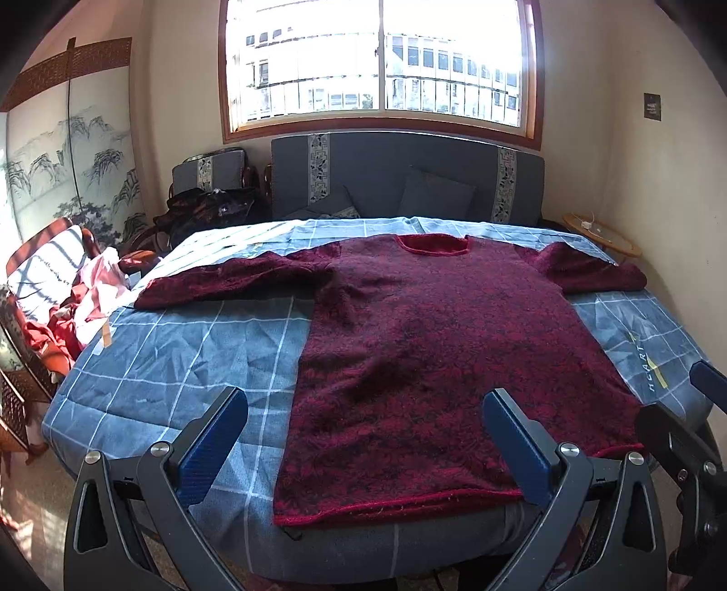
> Distance from the grey sofa at column 409, row 182 to the surface at column 326, row 506 (m)? Format: JSON
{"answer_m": 1.42}
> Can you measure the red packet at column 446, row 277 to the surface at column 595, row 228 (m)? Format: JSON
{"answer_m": null}
> Which of the two, the surface at column 448, row 517 or the dark red knitted sweater at column 431, row 340, is further from the camera? Format: JSON
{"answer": "dark red knitted sweater at column 431, row 340"}
